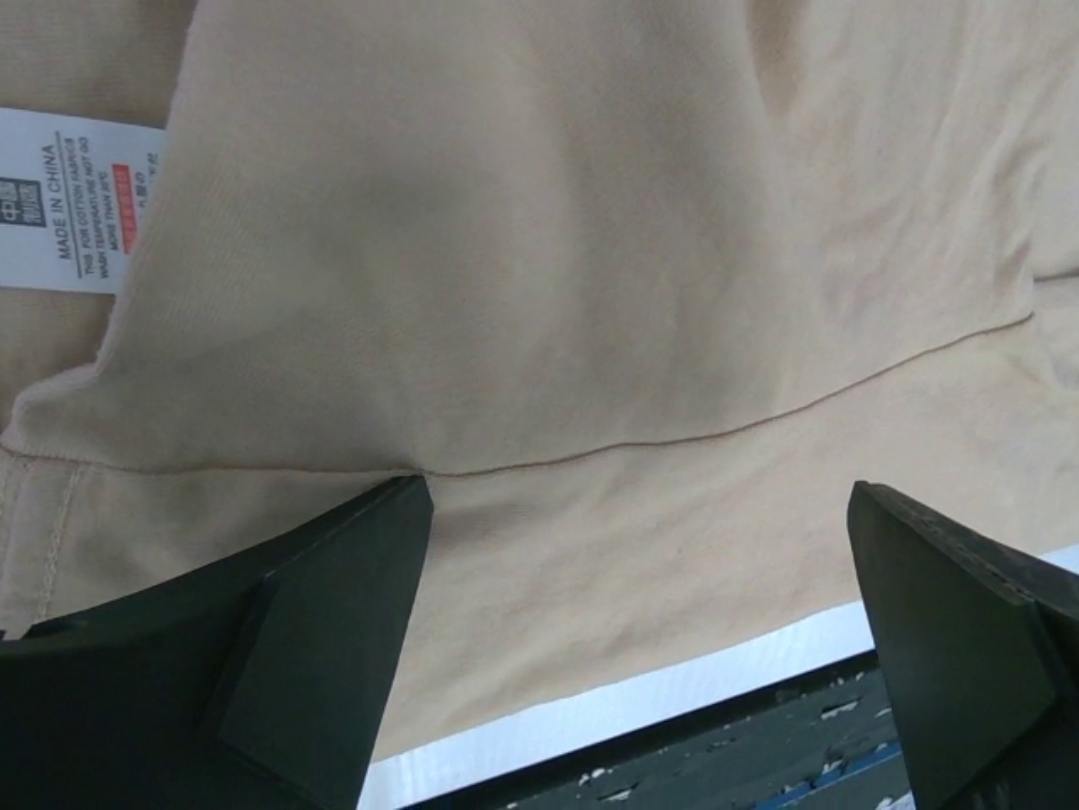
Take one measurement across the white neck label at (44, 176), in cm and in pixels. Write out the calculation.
Actual size ≈ 2.6 cm
Endpoints: (31, 287), (53, 113)
Size in the image = √((53 - 31)² + (287 - 113)²) = 175 px
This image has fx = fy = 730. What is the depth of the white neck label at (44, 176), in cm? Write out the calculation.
Depth = focal length × actual size / size in the image = 730 × 2.6 / 175 = 10.8 cm
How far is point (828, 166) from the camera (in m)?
0.162
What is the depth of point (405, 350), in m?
0.133
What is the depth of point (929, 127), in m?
0.170
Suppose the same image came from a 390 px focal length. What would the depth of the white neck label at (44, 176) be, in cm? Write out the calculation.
Depth = focal length × actual size / size in the image = 390 × 2.6 / 175 = 5.8 cm
